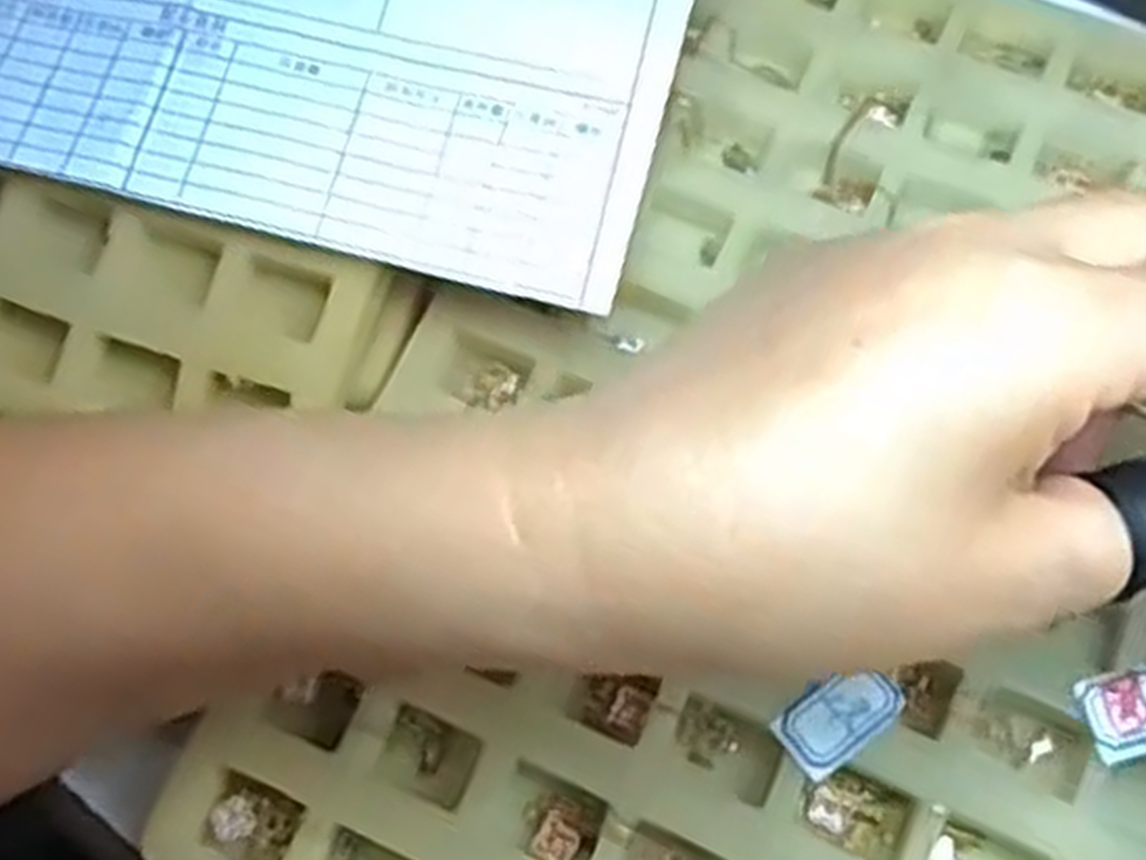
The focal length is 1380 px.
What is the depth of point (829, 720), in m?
0.262
